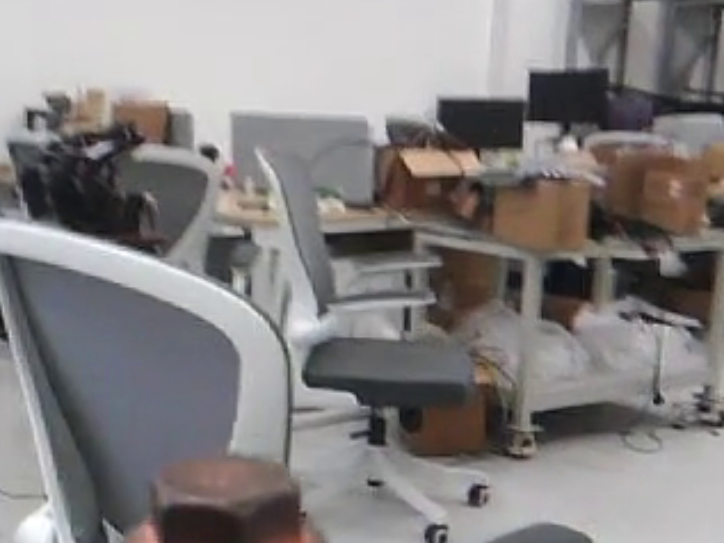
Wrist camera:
need width of the cardboard box at <542, 215> Best guess: 0.29 metres.
Along the viewing direction, how far away is the cardboard box at <542, 215>? Around 3.52 metres.
